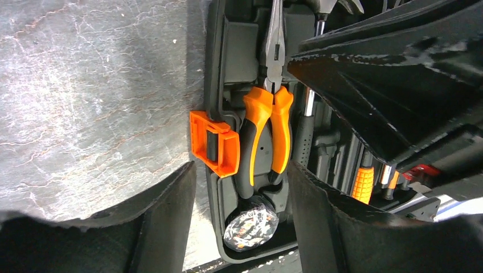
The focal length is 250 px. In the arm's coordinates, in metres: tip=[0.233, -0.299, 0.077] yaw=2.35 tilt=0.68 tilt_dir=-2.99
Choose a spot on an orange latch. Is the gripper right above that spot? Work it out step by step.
Orange latch: pixel (203, 126)
Spot straight below the gripper: (228, 154)
Gap right in the picture ≈ -0.009 m
Gap up in the picture ≈ 0.015 m
Picture right, in the arm's axes = (cos(yaw), sin(yaw)) = (cos(2.35), sin(2.35)) = (-0.703, 0.711)
Picture up, in the arm's axes = (-sin(yaw), cos(yaw)) = (-0.711, -0.703)
Move = gap right × picture right + gap up × picture up = -0.009 × (-0.703, 0.711) + 0.015 × (-0.711, -0.703) = (-0.004, -0.017) m
Goal = tip + move = (0.233, -0.299) + (-0.004, -0.017) = (0.229, -0.316) m
Length of the move = √((-0.004)² + (-0.017)²) = 0.017 m
Lined up (within 0.02 m)? 0.017 < 0.02, so yes
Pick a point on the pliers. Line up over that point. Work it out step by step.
Pliers: pixel (269, 99)
Spot straight below the gripper: (228, 154)
Gap right in the picture ≈ 0.035 m
Gap up in the picture ≈ 0.034 m
Picture right, in the arm's axes = (cos(yaw), sin(yaw)) = (cos(2.35), sin(2.35)) = (-0.703, 0.711)
Picture up, in the arm's axes = (-sin(yaw), cos(yaw)) = (-0.711, -0.703)
Move = gap right × picture right + gap up × picture up = 0.035 × (-0.703, 0.711) + 0.034 × (-0.711, -0.703) = (-0.049, 0.001) m
Goal = tip + move = (0.233, -0.299) + (-0.049, 0.001) = (0.184, -0.298) m
Length of the move = √((-0.049)² + 0.001²) = 0.049 m
Lined up already (within 0.02 m)? 0.049 ≥ 0.02, so no
